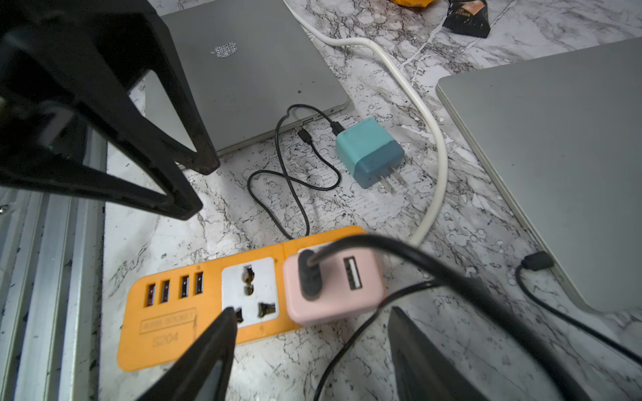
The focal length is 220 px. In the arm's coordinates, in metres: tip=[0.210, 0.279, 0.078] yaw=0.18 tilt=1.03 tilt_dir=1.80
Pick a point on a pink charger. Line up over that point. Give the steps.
Pink charger: at (333, 288)
Where the gripper would land: (314, 322)
Offset right in the picture ≈ 0.008 m
Offset up in the picture ≈ 0.012 m
Picture right, in the arm's axes = (cos(yaw), sin(yaw)) = (cos(0.18), sin(0.18)) = (0.984, 0.179)
Picture up, in the arm's axes = (-sin(yaw), cos(yaw)) = (-0.179, 0.984)
Move = offset right × picture right + offset up × picture up = 0.008 × (0.984, 0.179) + 0.012 × (-0.179, 0.984) = (0.006, 0.013) m
Target = tip + move = (0.210, 0.279) + (0.006, 0.013) = (0.216, 0.292) m
Distance to move = √(0.006² + 0.013²) = 0.014 m
Lined up before the move (within 0.02 m)? 0.014 < 0.02, so yes
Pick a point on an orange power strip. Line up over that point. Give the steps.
Orange power strip: at (208, 277)
Where the gripper would land: (314, 322)
Offset right in the picture ≈ -0.071 m
Offset up in the picture ≈ 0.026 m
Picture right, in the arm's axes = (cos(yaw), sin(yaw)) = (cos(0.18), sin(0.18)) = (0.984, 0.179)
Picture up, in the arm's axes = (-sin(yaw), cos(yaw)) = (-0.179, 0.984)
Move = offset right × picture right + offset up × picture up = -0.071 × (0.984, 0.179) + 0.026 × (-0.179, 0.984) = (-0.075, 0.013) m
Target = tip + move = (0.210, 0.279) + (-0.075, 0.013) = (0.135, 0.292) m
Distance to move = √((-0.075)² + 0.013²) = 0.076 m
Lined up before the move (within 0.02 m)? 0.076 ≥ 0.02, so no
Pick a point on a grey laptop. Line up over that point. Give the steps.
Grey laptop: at (556, 145)
Where the gripper would land: (314, 322)
Offset right in the picture ≈ 0.203 m
Offset up in the picture ≈ 0.130 m
Picture right, in the arm's axes = (cos(yaw), sin(yaw)) = (cos(0.18), sin(0.18)) = (0.984, 0.179)
Picture up, in the arm's axes = (-sin(yaw), cos(yaw)) = (-0.179, 0.984)
Move = offset right × picture right + offset up × picture up = 0.203 × (0.984, 0.179) + 0.130 × (-0.179, 0.984) = (0.176, 0.164) m
Target = tip + move = (0.210, 0.279) + (0.176, 0.164) = (0.386, 0.443) m
Distance to move = √(0.176² + 0.164²) = 0.241 m
Lined up before the move (within 0.02 m)? 0.241 ≥ 0.02, so no
